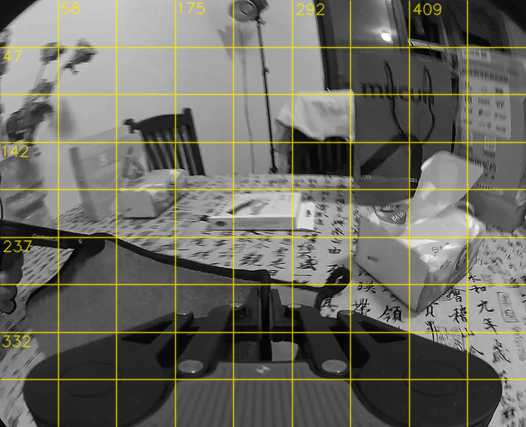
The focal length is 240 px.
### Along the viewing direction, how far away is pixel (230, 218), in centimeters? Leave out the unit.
35.5

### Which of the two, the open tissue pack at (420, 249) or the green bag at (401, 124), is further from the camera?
green bag

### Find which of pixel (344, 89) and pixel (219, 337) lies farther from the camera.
pixel (344, 89)

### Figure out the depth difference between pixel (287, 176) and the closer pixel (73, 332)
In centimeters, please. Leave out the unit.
41.1

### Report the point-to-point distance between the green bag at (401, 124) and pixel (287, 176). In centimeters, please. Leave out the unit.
31.1

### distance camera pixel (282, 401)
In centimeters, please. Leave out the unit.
4.3

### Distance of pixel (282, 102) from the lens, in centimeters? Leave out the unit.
151.9

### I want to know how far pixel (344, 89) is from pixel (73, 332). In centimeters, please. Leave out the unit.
199.8

